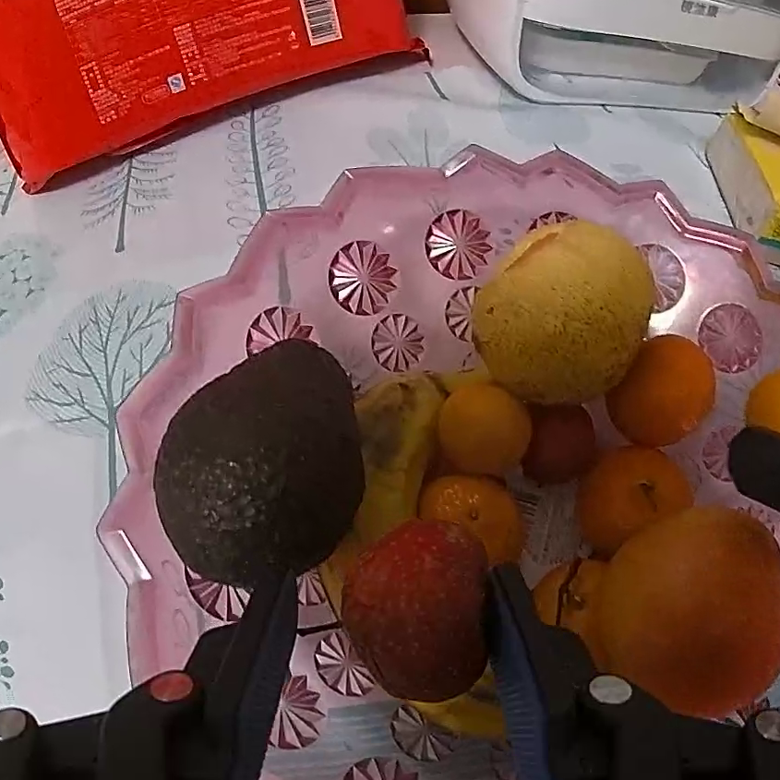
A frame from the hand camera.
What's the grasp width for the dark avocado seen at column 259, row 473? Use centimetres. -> Approximately 5.8 cm.
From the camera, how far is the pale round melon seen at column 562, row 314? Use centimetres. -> Roughly 16.5 cm from the viewpoint.
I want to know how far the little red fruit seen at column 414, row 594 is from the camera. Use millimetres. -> That's 98 mm.
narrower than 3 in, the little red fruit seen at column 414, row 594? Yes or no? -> yes
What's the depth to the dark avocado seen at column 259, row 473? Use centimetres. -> Approximately 13.3 cm.
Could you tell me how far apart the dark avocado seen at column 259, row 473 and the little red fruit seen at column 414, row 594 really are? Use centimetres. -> Somewhere around 5.3 cm.
